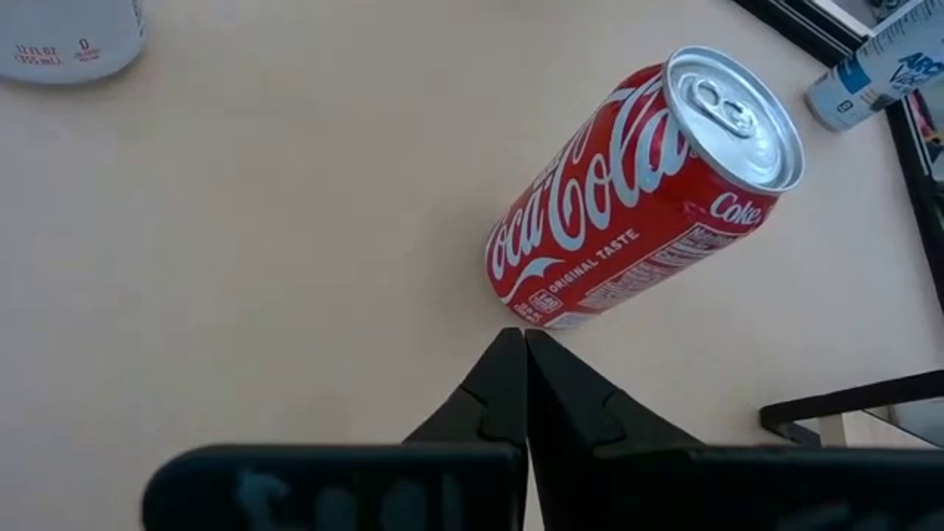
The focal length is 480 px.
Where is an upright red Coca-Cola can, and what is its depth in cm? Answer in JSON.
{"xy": [634, 199], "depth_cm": 14.7}
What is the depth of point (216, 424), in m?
0.164
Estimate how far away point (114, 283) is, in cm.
16.9
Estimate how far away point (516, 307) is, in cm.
22.0
